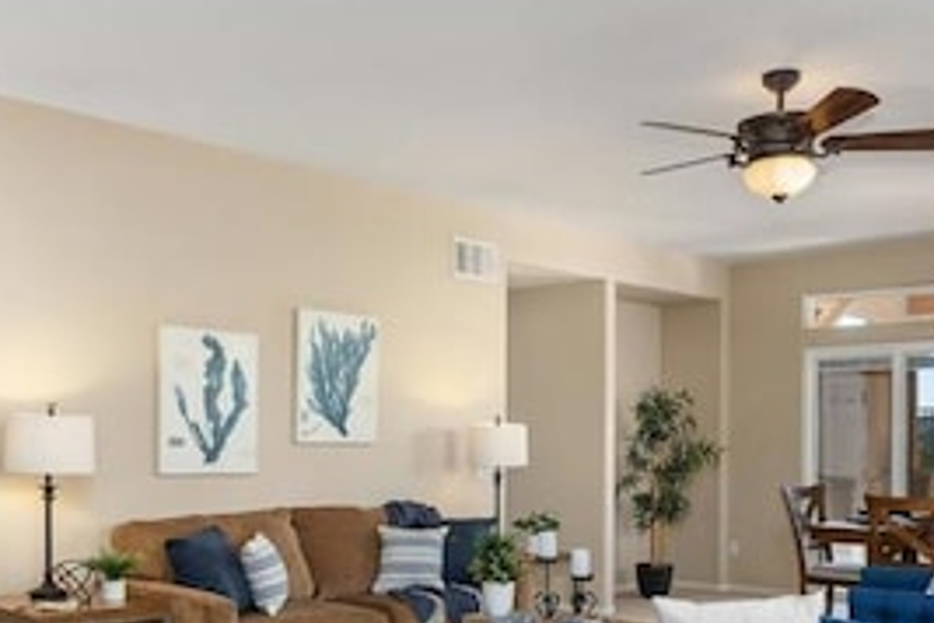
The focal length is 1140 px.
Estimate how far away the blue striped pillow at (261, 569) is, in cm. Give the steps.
Endpoints: (254, 534), (278, 615)
Physical span: about 36.9 cm
Span in pixels = sqrt((278 - 254)^2 + (615 - 534)^2) = 84 px
Distance = focal length * physical span / span in pixels = 1140 * 36.9 / 84 = 500.8 cm
